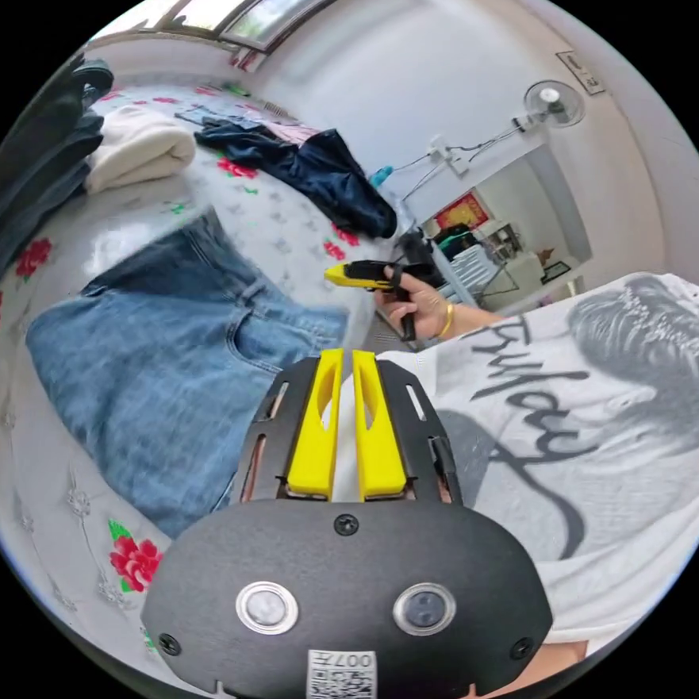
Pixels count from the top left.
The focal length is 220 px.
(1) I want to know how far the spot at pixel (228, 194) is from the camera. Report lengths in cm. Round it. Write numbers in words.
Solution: Forty centimetres.
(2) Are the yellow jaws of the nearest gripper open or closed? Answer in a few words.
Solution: Slightly open
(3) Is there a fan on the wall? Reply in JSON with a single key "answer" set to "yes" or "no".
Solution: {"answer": "yes"}
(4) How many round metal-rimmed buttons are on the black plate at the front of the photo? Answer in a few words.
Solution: Two buttons
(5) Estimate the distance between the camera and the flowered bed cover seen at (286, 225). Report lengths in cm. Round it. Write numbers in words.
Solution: Forty-nine centimetres.
